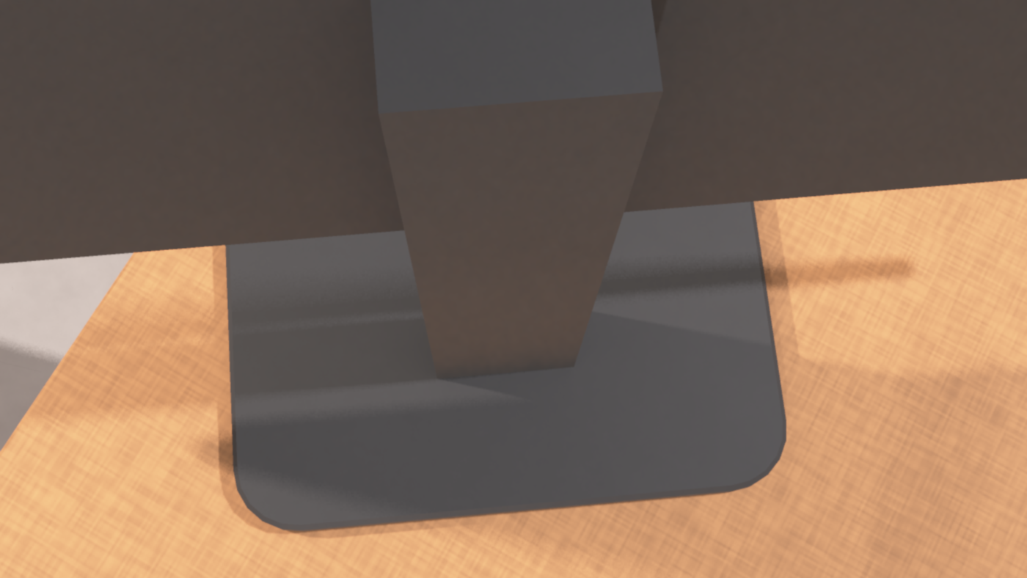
Question: Range to the monitor near (489,216)?
1: 307 millimeters
2: 618 millimeters
3: 1242 millimeters
Answer: 1

Question: Measure point (604,473) to the monitor near (489,216), straight line.
1: 211 millimeters
2: 430 millimeters
Answer: 1

Question: Distance from camera to point (604,473): does it exceed 400 millimeters?
1: Yes
2: No
Answer: 1

Question: Distance of point (631,377) from the lens?
1: 503 millimeters
2: 955 millimeters
Answer: 1

Question: What's the camera's distance to point (252,468)?
1: 914 millimeters
2: 491 millimeters
Answer: 2

Question: Depth reading at point (711,297)?
1: 277 millimeters
2: 512 millimeters
3: 946 millimeters
Answer: 2

